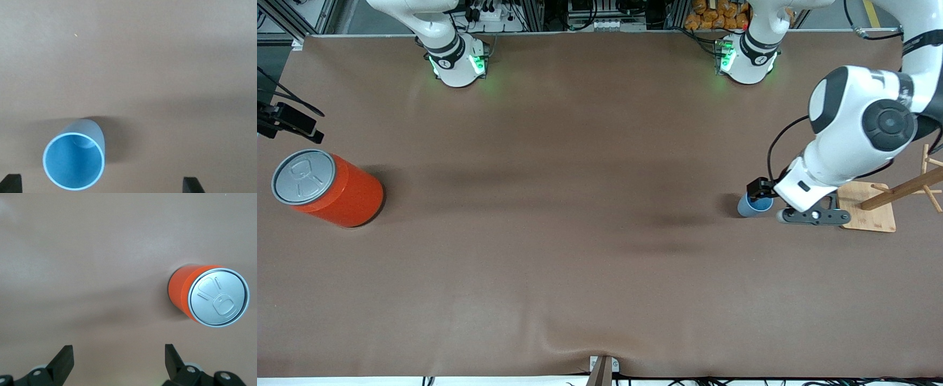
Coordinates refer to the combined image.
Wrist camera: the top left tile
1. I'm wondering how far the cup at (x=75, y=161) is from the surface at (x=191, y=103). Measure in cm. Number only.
20.6
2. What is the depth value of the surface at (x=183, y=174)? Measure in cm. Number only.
46.8
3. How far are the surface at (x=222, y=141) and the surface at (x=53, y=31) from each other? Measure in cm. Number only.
32.5
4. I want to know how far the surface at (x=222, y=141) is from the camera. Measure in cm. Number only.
45.7
